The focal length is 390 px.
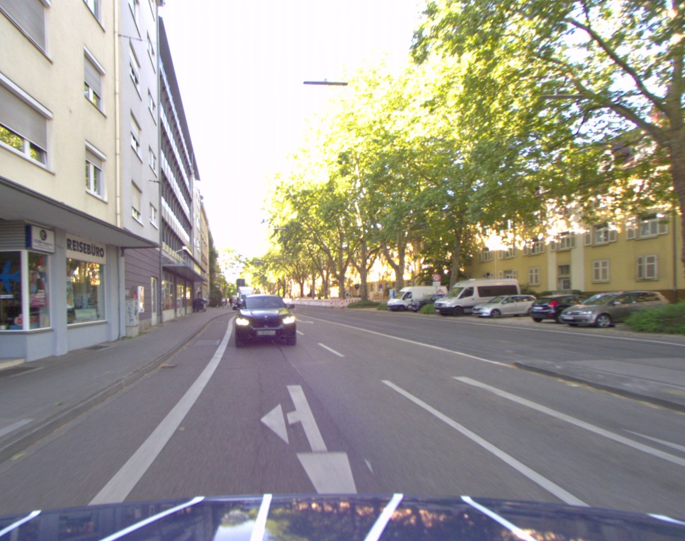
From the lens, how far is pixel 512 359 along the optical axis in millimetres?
10013

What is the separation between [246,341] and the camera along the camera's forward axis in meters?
11.4

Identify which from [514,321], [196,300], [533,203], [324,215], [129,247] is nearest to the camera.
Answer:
[129,247]

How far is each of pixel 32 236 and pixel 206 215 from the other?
172 ft

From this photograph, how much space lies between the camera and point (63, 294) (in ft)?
27.8

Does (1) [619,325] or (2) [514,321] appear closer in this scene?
(1) [619,325]

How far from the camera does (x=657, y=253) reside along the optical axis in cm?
3144

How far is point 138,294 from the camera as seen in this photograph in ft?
44.1

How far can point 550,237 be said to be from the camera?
40.0 metres

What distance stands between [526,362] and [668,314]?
10.7 metres

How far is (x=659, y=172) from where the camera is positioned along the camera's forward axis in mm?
25649

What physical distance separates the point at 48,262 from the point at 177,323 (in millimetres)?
12924

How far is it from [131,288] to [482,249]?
43.0m

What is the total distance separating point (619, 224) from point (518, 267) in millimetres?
10658

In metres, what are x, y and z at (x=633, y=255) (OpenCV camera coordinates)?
(20.37, -0.85, 32.98)

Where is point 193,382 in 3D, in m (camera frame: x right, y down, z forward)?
(-3.11, 2.29, 7.33)

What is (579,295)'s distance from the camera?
108 ft

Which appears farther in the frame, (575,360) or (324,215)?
(324,215)

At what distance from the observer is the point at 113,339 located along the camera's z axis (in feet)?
36.3

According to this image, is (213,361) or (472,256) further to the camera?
(472,256)

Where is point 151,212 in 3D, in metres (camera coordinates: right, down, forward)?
(-9.50, -2.92, 17.77)

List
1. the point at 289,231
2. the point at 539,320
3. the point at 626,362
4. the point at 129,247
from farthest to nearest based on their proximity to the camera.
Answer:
the point at 289,231 > the point at 539,320 > the point at 129,247 > the point at 626,362

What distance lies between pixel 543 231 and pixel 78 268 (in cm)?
4003
